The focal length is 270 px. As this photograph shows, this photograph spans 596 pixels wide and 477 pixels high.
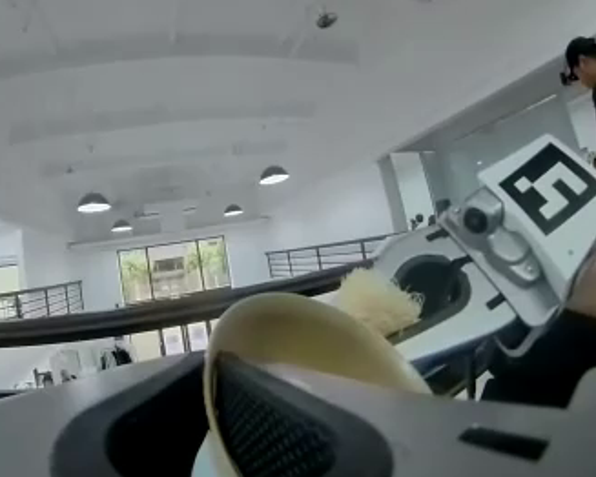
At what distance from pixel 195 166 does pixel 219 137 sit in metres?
1.123

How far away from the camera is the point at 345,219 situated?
581.9 centimetres

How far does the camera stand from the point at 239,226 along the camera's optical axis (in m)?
7.657

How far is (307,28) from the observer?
10.225 feet

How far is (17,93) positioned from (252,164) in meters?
4.993

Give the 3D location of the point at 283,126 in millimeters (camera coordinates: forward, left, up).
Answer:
(5347, 215, 2232)

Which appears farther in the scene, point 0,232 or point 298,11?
point 0,232

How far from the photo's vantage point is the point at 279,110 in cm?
491.4

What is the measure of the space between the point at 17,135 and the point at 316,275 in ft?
16.758

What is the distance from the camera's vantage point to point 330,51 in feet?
12.283

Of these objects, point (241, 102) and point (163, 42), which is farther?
point (241, 102)

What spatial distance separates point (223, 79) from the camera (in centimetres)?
364.5

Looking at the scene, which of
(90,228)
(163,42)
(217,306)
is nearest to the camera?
(217,306)

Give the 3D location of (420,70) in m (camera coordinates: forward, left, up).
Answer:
(3.381, -1.733, 2.145)

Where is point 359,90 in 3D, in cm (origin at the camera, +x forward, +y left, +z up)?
(436.1, -112.5, 239.5)

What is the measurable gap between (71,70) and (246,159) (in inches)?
162.33

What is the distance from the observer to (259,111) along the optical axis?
4.748m

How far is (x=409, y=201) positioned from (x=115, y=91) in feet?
18.048

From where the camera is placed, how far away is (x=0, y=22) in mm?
1186

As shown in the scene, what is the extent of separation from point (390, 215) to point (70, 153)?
5.805 m

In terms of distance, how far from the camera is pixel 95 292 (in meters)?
5.889

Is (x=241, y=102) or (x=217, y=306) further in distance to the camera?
(x=241, y=102)

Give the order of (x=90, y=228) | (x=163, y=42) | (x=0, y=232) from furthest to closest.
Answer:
(x=90, y=228)
(x=0, y=232)
(x=163, y=42)
